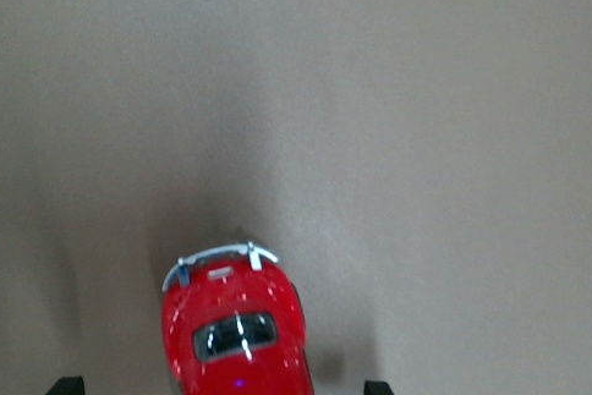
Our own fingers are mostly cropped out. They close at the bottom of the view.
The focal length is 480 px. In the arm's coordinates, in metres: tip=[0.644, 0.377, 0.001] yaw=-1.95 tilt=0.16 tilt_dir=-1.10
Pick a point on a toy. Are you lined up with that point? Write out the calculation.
Toy: pixel (234, 325)
Spot straight below the gripper: (228, 393)
Offset right in the picture ≈ 0.001 m
Offset up in the picture ≈ 0.028 m
Picture right, in the arm's axes = (cos(yaw), sin(yaw)) = (cos(-1.95), sin(-1.95)) = (-0.370, -0.929)
Picture up, in the arm's axes = (-sin(yaw), cos(yaw)) = (0.929, -0.370)
Move = offset right × picture right + offset up × picture up = 0.001 × (-0.370, -0.929) + 0.028 × (0.929, -0.370) = (0.026, -0.011) m
Target = tip + move = (0.644, 0.377) + (0.026, -0.011) = (0.670, 0.366) m
Distance to move = √(0.026² + (-0.011)²) = 0.028 m
Lined up (within 0.02 m)? 0.028 ≥ 0.02, so no
